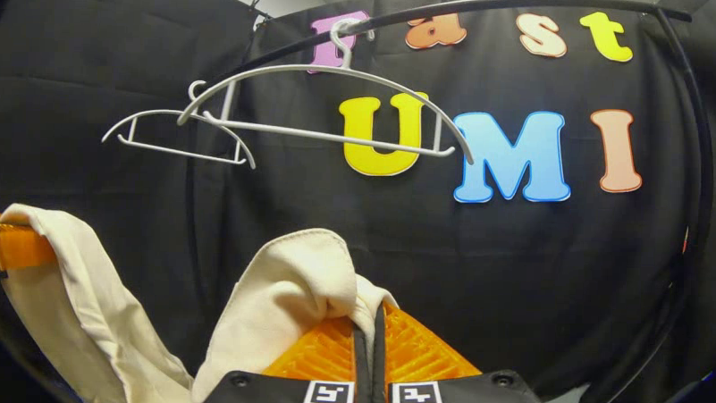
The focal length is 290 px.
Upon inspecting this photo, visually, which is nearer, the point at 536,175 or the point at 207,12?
the point at 536,175

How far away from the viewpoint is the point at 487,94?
778mm

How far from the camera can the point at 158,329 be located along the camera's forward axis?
79.6 centimetres

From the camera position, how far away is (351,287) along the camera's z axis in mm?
122

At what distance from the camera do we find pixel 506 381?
67 mm

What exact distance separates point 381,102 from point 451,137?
0.952 ft

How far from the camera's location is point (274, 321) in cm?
12.4

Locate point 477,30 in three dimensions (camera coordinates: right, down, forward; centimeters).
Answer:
(42.6, -68.7, 78.4)

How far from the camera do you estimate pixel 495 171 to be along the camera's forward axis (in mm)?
759

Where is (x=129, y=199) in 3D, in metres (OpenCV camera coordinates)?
(-0.883, 0.015, 0.843)

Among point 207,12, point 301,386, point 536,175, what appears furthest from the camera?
point 207,12

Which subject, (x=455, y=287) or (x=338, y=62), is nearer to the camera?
(x=455, y=287)

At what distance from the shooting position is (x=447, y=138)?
2.736ft

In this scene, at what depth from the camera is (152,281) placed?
857 mm

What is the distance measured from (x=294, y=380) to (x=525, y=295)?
2.869ft

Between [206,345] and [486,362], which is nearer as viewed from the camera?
[486,362]

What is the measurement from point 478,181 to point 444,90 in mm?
358

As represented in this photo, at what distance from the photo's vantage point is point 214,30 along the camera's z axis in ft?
3.13

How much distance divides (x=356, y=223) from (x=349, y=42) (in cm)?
80.9

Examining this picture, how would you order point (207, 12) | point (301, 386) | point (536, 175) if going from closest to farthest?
point (301, 386)
point (536, 175)
point (207, 12)

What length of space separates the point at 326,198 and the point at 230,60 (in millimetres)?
855

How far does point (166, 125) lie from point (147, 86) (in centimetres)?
20.0

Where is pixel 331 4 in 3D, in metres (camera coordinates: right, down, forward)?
(-0.139, -1.023, 1.017)
